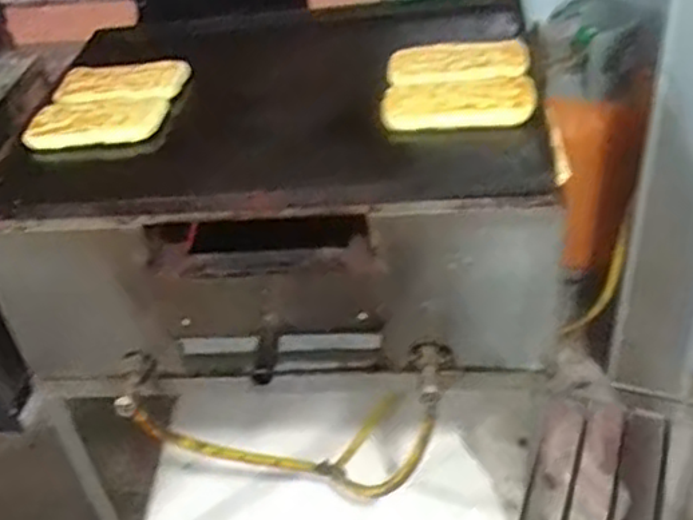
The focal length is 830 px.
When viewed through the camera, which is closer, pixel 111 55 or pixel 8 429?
pixel 111 55

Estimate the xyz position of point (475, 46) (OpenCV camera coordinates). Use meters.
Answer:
(0.169, -0.280, 1.083)

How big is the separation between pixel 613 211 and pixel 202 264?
3.760 ft

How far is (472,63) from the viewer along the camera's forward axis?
1.04 m

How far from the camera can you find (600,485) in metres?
1.22

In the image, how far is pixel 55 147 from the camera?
1.05 m

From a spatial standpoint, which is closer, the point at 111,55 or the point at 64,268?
the point at 64,268

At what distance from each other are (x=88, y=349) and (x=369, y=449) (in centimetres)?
66.0

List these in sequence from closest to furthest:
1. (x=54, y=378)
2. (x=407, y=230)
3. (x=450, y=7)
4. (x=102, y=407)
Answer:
1. (x=407, y=230)
2. (x=54, y=378)
3. (x=450, y=7)
4. (x=102, y=407)

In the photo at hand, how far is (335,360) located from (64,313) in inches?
13.28

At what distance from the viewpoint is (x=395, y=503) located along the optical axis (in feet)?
4.73

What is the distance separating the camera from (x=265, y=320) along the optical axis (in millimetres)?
986

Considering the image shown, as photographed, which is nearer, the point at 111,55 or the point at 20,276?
the point at 20,276

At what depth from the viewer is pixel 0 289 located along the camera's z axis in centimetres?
100.6

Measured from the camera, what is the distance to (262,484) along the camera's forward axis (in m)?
1.51

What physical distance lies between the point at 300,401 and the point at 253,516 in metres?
0.25

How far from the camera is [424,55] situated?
1072 mm

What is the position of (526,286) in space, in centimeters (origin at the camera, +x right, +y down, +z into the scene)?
(20.5, 3.0, 95.3)

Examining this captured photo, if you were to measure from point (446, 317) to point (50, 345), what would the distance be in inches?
19.79

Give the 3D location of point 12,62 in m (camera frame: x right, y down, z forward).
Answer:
(-0.762, -0.452, 1.877)

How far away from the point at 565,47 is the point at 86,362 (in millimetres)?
1220

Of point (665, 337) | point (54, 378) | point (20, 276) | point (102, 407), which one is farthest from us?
point (102, 407)

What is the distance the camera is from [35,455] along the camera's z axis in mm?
1909
